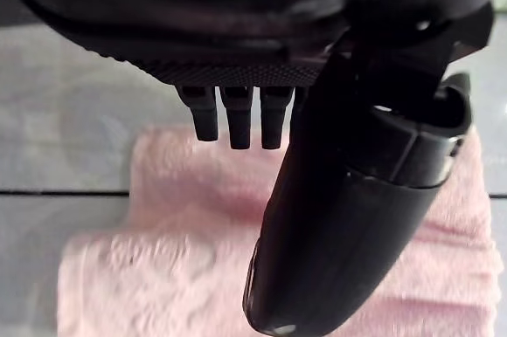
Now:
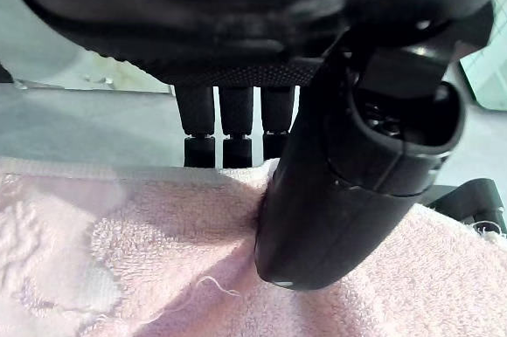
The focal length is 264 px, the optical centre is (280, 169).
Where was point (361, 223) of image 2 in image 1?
on the gripper
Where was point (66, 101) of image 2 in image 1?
hidden
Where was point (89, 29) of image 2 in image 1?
on the gripper
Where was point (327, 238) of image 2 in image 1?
on the gripper
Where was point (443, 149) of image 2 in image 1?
on the gripper
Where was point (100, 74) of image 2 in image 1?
hidden
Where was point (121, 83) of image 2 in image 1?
hidden
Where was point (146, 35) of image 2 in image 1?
on the gripper
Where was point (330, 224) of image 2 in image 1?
on the gripper
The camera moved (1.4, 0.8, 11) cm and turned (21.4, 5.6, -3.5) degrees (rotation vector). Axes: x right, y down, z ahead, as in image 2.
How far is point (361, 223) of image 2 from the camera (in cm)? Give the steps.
In image 1: it moves with the camera, so can't triangulate
Depth by eye ≈ 6.2 cm
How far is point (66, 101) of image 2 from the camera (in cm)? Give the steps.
In image 1: hidden, so can't triangulate
Depth by eye ≈ 27.2 cm
